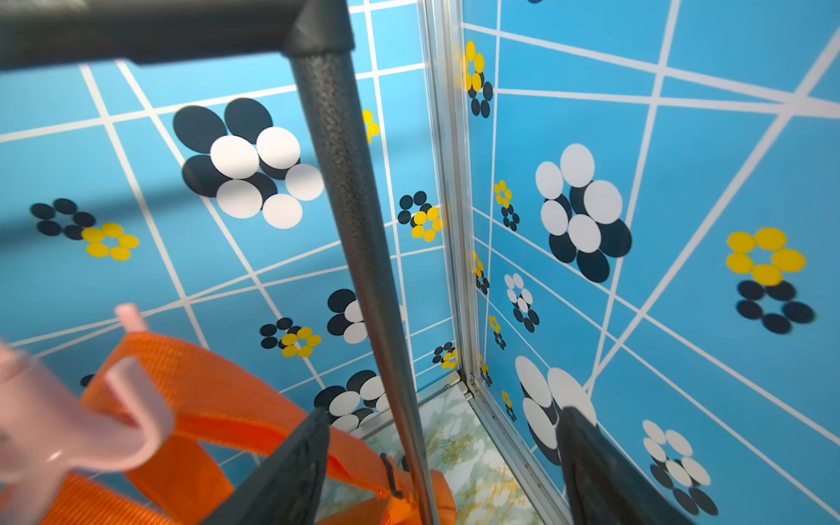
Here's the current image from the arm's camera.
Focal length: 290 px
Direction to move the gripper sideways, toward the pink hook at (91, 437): left.
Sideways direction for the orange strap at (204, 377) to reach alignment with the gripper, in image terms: right.
